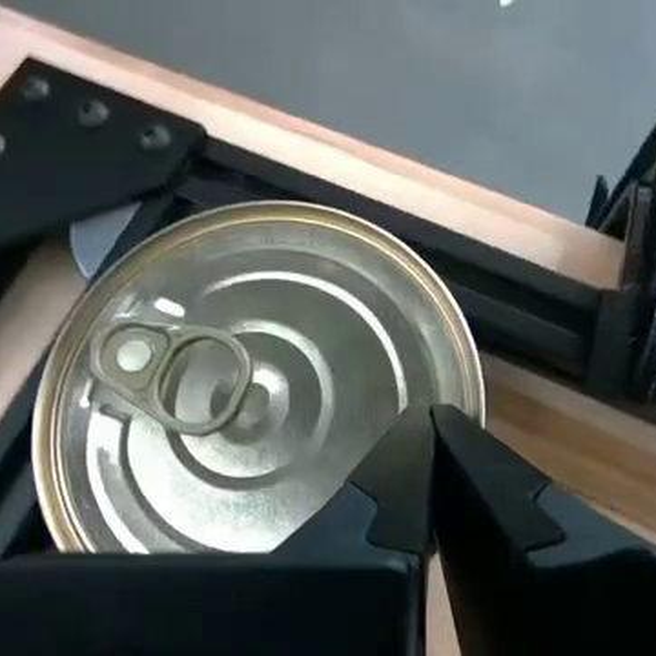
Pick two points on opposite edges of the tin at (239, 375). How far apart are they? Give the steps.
Real size ≈ 8.7 cm
Edge pixels: (39, 498), (423, 263)
Size in the image = √((423 - 39)² + (498 - 263)²) = 450 px
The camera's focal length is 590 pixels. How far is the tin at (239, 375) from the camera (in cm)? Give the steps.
Depth = focal length × real size / size in the image = 590 × 8.7 / 450 = 11.4 cm
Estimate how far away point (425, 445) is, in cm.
8.7
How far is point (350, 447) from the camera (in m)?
0.117
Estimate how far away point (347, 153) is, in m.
0.156
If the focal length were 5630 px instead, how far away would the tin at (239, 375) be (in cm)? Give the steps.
Depth = focal length × real size / size in the image = 5630 × 8.7 / 450 = 108.8 cm
